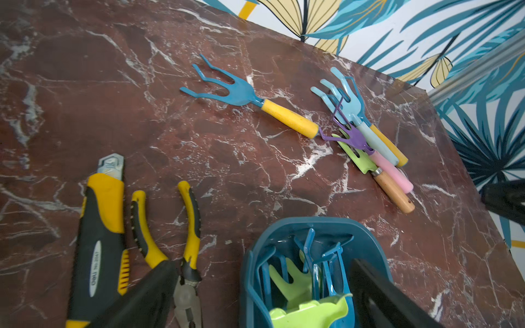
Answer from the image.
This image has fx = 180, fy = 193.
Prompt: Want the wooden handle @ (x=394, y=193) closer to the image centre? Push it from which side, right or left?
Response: right

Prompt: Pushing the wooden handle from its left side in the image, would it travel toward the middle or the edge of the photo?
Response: the edge

